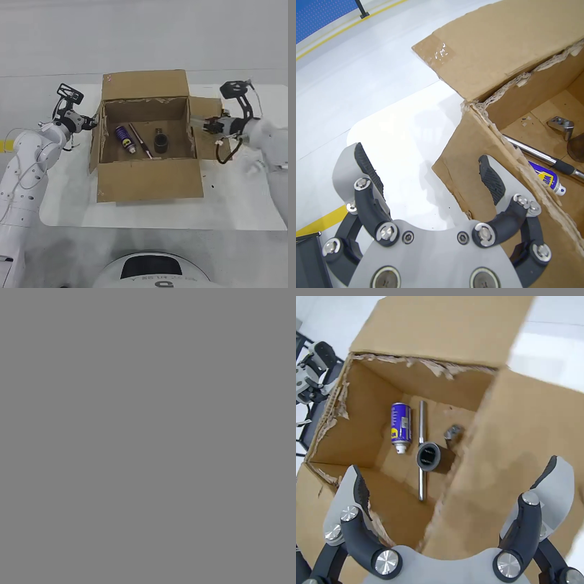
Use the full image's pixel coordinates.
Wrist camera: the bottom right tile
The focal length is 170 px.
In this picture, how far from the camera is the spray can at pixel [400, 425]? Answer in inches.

15.0

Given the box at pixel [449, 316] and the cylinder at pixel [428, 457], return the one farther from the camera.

cylinder

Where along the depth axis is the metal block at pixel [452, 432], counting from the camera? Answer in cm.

33.4

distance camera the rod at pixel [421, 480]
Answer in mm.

360

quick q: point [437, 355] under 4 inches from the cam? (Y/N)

N

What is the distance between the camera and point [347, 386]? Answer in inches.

13.4

